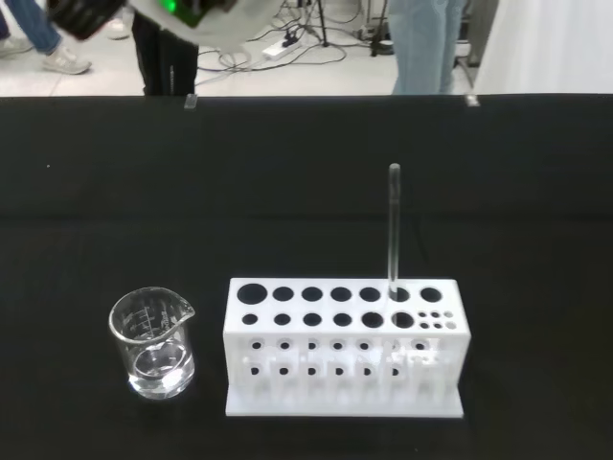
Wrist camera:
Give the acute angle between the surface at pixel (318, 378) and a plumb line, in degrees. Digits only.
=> 2
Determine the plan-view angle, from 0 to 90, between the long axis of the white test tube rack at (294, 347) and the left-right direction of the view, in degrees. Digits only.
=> 0
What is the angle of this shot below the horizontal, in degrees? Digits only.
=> 41
